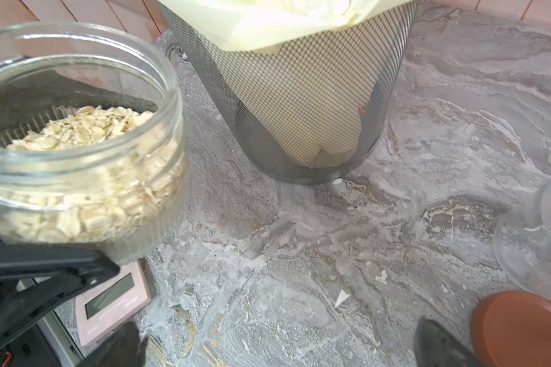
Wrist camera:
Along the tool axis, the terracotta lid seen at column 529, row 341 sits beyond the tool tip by 4.0in.
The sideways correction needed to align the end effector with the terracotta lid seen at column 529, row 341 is 8.5in right.
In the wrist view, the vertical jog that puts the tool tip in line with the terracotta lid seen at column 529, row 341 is 5.7in down.
